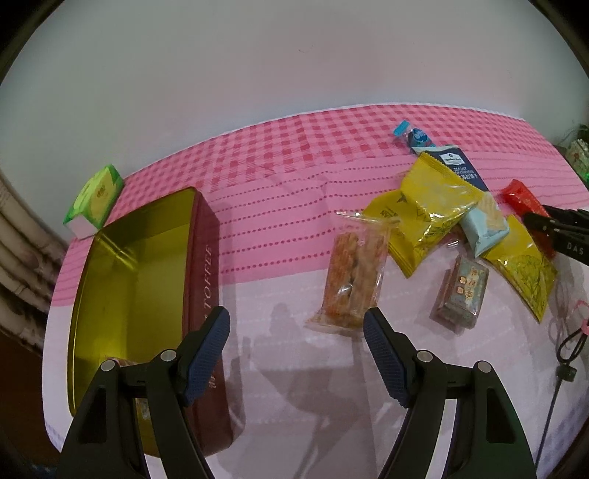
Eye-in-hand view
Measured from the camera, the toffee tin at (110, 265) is 0.229 m away.
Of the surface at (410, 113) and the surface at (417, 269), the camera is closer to the surface at (417, 269).
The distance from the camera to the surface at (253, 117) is 0.352 m.
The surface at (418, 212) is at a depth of 0.160 m.
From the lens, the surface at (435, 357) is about 0.066 m away.
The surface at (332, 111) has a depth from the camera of 0.340 m.
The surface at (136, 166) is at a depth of 0.380 m.
